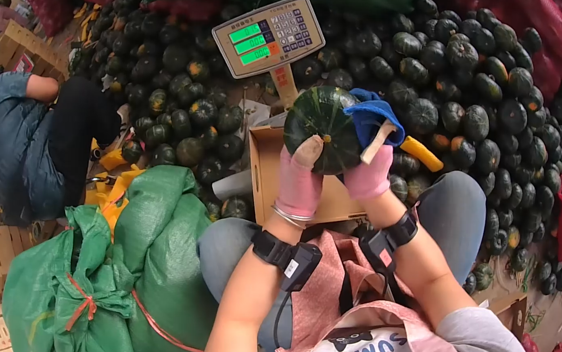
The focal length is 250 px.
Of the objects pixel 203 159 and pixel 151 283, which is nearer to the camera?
pixel 151 283

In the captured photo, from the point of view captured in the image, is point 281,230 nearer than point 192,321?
Yes

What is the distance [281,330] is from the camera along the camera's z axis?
373mm

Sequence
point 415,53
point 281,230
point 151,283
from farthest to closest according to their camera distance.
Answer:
point 415,53 → point 151,283 → point 281,230

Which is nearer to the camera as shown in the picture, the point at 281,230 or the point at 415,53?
the point at 281,230

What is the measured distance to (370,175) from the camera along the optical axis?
0.286 m

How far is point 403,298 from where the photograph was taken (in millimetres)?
388

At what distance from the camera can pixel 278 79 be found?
0.680 m

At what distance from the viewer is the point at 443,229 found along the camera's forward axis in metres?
0.372

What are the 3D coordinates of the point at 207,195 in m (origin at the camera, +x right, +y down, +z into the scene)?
(-0.249, 0.065, 0.816)

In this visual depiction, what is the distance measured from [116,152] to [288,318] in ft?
2.937

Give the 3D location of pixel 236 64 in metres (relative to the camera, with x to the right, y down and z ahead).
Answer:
(-0.099, -0.255, 0.515)

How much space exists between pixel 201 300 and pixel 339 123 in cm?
48.4

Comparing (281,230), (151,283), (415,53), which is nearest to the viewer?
(281,230)

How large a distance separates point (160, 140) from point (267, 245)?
2.043ft

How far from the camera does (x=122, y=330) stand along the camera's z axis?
15.42 inches

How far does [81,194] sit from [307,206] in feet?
2.836

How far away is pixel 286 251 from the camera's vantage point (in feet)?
1.041

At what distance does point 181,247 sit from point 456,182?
0.609m

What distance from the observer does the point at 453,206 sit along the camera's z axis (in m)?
0.371

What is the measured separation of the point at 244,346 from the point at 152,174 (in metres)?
0.512

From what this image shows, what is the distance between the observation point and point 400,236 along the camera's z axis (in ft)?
0.989

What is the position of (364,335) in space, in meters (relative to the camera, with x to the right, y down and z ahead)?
(0.111, 0.203, 0.257)
